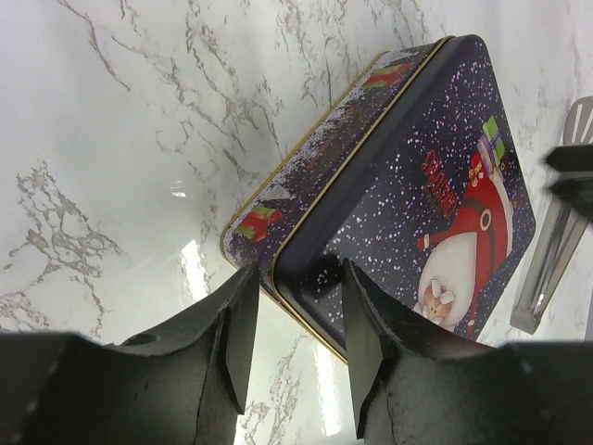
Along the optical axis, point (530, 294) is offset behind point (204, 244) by 233 millimeters.
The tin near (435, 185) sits 181 millimeters from the camera.
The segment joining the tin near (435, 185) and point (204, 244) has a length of 121 millimeters.
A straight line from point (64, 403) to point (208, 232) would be 157 millimeters long.
